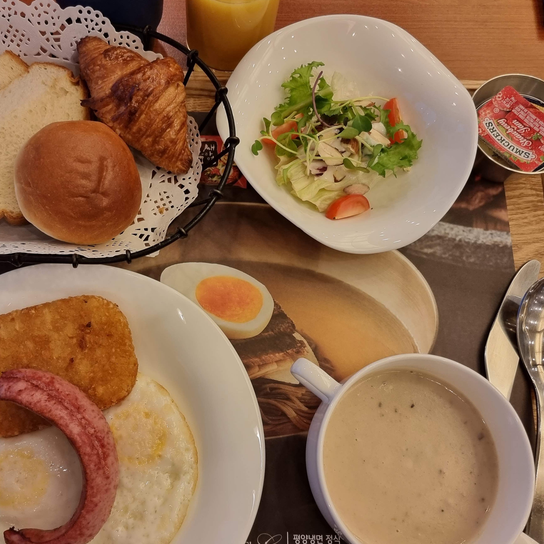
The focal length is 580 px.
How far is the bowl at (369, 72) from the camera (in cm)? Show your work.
Opposite edges: (235, 131), (477, 131)
Actual span ≈ 15.2 cm
Span in the image = 477 - 235 = 242 px
Distance from the camera = focal length * actual span / span in the image = 580 * 15.2 / 242 = 36.4 cm
